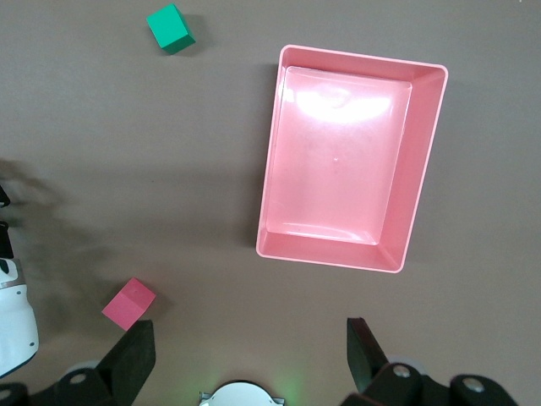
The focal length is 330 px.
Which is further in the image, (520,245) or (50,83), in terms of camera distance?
(520,245)

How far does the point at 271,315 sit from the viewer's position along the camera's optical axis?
67.0 centimetres

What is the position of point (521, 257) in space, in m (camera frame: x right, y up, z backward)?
(0.483, -0.103, -0.626)

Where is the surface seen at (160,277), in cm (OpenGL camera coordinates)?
(-22.6, -14.8, -65.7)

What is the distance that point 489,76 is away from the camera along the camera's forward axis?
21.74 inches

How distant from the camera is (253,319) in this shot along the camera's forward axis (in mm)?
673

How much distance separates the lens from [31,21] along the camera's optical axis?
1.807 ft

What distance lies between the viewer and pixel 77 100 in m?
0.579

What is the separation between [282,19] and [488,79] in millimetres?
364

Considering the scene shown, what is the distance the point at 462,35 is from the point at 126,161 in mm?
624

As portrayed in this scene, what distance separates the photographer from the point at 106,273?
25.89 inches

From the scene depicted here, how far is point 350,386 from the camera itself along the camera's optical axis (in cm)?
70.6

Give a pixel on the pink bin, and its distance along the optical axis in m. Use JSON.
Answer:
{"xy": [346, 156], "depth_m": 0.590}

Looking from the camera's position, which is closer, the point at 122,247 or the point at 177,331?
the point at 122,247

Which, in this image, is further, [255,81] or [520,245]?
[520,245]

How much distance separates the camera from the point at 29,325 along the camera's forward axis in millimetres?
494

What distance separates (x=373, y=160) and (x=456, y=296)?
0.328m

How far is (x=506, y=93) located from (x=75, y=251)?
85.1cm
